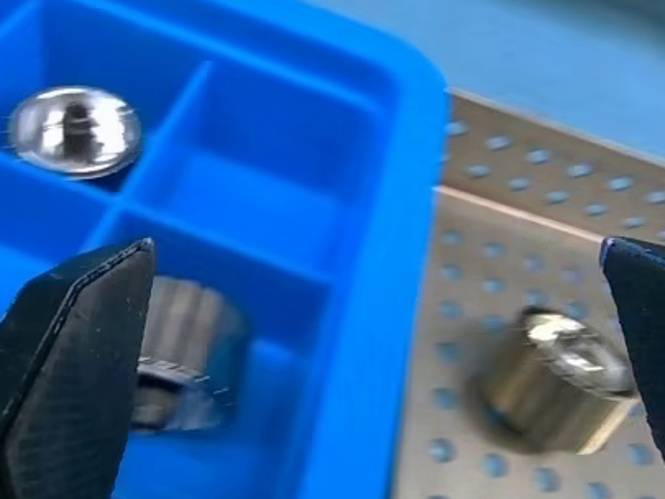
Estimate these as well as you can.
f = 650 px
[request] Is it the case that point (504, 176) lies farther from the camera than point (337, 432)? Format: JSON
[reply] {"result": true}
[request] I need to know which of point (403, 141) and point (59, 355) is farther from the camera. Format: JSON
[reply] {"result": "point (403, 141)"}
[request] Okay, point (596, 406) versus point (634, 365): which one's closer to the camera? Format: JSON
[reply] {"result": "point (634, 365)"}
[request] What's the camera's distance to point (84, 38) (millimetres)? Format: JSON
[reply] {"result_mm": 170}
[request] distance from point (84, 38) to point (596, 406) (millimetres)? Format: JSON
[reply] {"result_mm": 166}
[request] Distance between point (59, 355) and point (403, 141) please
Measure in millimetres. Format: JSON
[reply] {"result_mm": 105}
